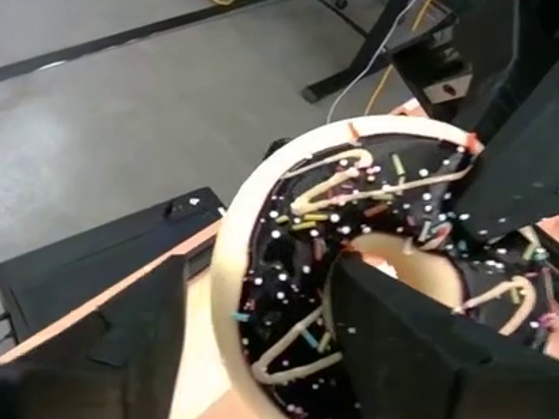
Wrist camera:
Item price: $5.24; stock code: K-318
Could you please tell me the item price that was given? It is $5.24.
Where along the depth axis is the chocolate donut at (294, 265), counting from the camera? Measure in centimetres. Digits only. 11.1
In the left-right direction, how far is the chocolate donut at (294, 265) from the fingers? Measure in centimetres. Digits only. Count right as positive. 0.7
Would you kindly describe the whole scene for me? A large donut, or a model of one, with dark icing, colourful sprinkles and pale squiggles is seen close up, with dark gripper parts in front of it. It is above a pale surface with a wood-coloured edge. Behind it are a grey floor, some dark equipment and a few cables.
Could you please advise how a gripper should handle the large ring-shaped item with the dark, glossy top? Grip it gently by its plain outer sides, avoiding too much pressure and keeping clear of the decorated top.
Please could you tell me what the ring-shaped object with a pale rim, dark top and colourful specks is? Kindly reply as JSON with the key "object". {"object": "donut"}
